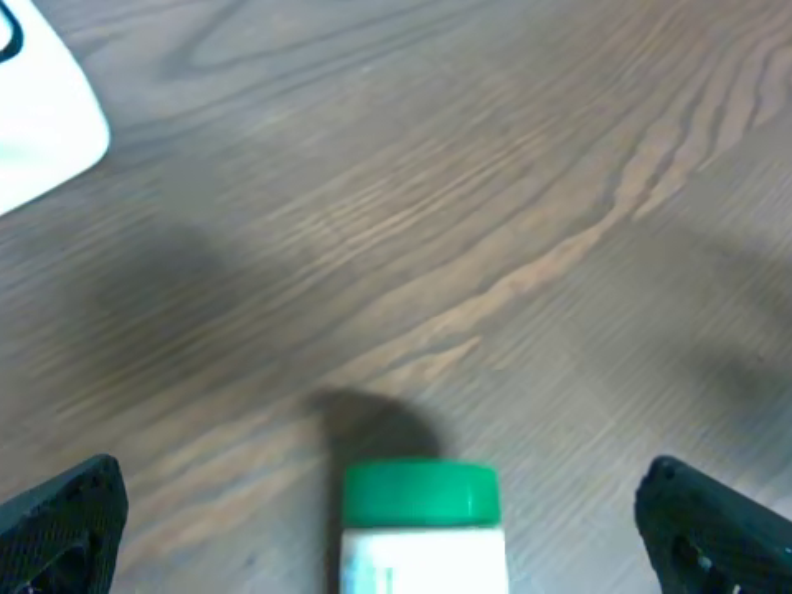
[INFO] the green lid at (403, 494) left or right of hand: right
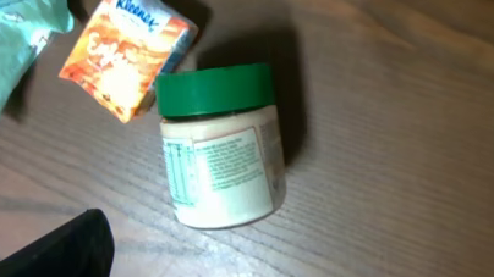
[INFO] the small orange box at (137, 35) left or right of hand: left
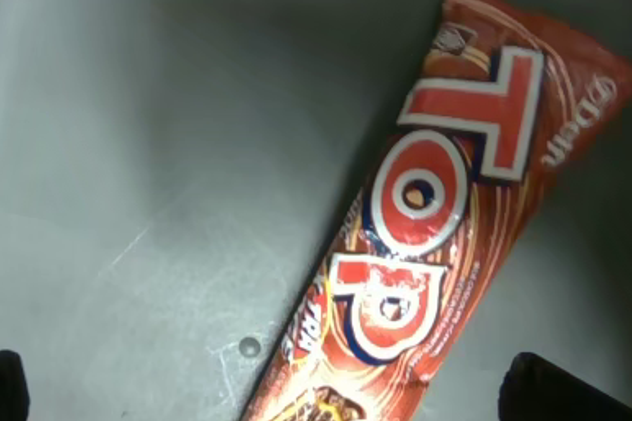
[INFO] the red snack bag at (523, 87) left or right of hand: right
